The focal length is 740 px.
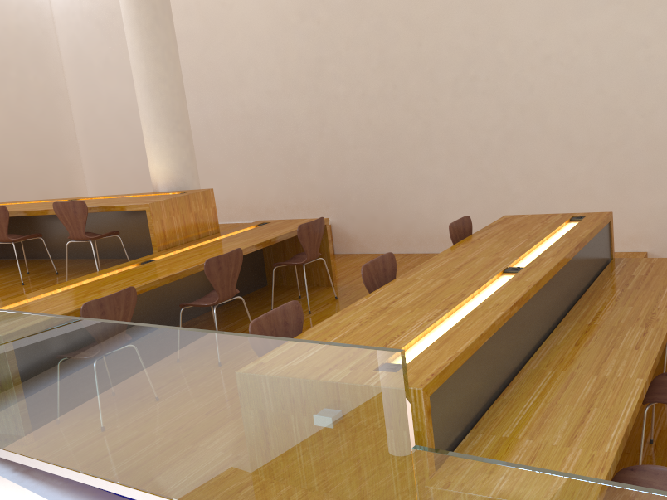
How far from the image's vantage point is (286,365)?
2513mm

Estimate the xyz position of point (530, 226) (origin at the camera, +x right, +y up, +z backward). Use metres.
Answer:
(1.30, 0.15, -4.83)

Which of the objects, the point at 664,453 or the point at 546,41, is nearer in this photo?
the point at 664,453

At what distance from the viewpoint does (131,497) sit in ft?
10.6

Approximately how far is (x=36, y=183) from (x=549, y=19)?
622cm

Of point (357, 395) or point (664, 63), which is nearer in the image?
point (357, 395)

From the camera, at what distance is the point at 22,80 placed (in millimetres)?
8913

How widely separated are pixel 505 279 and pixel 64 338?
2099 mm

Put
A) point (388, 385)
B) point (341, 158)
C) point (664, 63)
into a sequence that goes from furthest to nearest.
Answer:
point (341, 158) > point (664, 63) > point (388, 385)

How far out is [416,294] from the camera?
11.5 ft

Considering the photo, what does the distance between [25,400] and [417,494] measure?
7.13 ft

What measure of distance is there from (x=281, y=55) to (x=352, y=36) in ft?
2.82

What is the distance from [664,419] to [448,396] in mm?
1933

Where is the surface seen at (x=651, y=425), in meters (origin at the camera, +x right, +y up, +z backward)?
(1.58, -0.88, -3.62)

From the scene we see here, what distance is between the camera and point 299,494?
8.60ft

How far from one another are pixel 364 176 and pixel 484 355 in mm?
4808

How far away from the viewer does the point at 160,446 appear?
9.96 ft

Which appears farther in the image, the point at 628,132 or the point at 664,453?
the point at 628,132

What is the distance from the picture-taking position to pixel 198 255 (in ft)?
17.4

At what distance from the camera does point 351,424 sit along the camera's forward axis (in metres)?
2.41

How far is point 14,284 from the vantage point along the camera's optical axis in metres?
6.39

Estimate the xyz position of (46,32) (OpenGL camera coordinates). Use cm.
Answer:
(-353, 268, -921)

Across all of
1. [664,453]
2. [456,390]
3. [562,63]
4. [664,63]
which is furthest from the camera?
[562,63]
